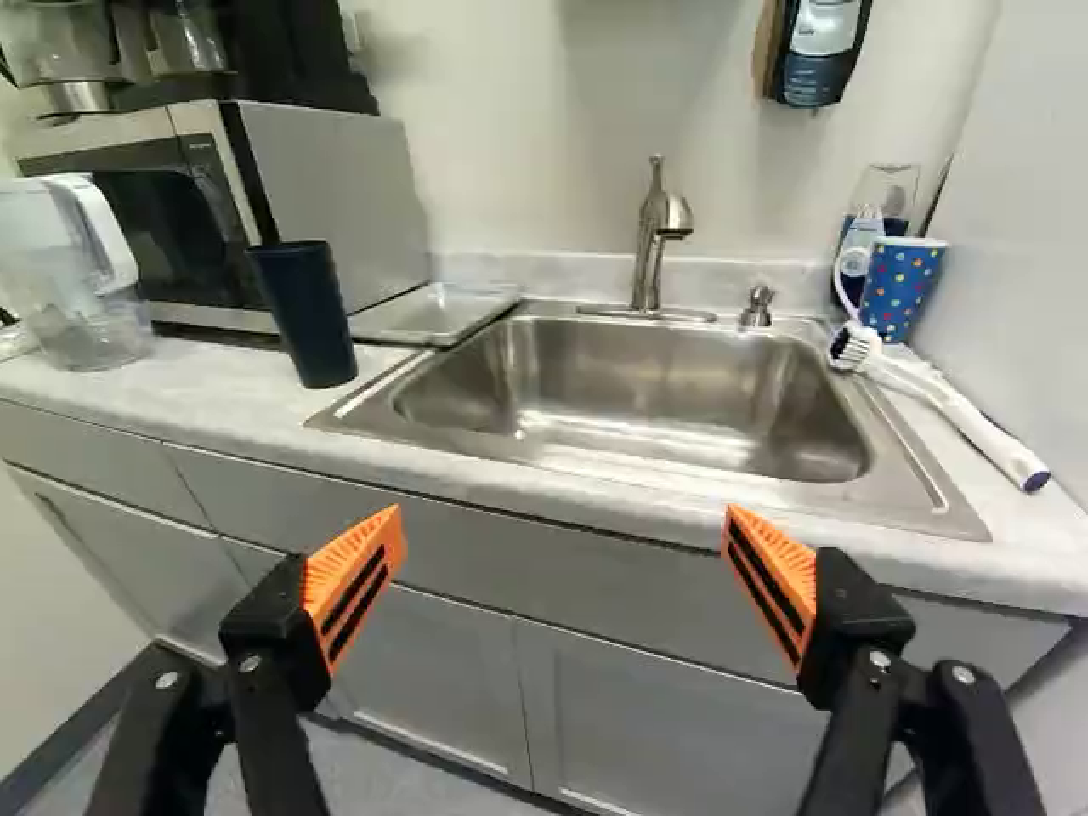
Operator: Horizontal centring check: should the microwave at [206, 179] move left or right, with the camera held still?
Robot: right
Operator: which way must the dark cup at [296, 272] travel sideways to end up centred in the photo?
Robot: right
